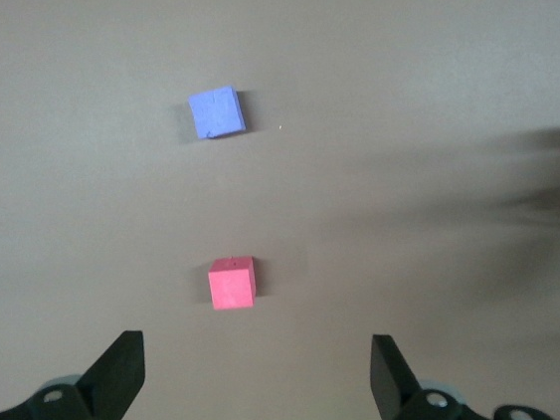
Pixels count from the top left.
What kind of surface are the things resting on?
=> A plain, smooth greyish surface
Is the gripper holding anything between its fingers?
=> No, there is nothing held between the fingers.
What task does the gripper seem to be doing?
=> It seems to be getting ready to pick up or move one of the small blocks.
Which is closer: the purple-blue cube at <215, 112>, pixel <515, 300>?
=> The purple-blue cube at <215, 112>.
